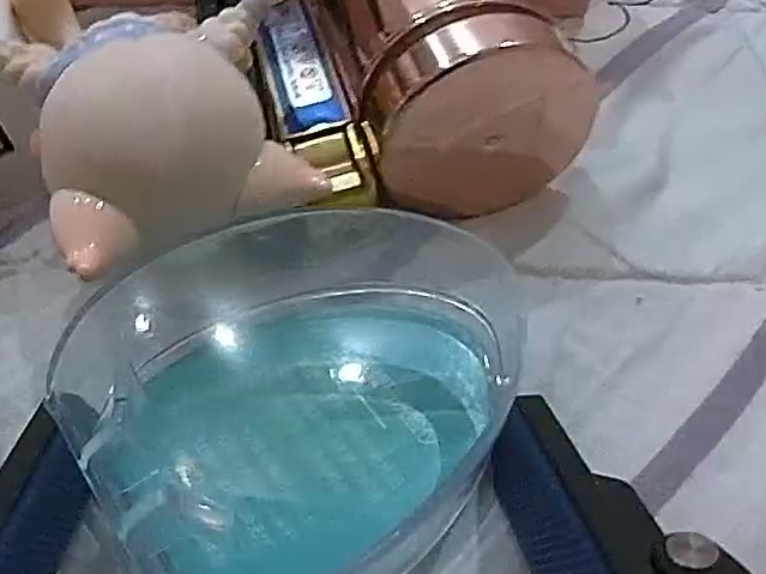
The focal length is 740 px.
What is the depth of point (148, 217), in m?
0.117
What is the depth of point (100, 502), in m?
0.111
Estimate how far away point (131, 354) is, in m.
0.122
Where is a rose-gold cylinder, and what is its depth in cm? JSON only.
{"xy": [472, 96], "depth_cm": 12.4}
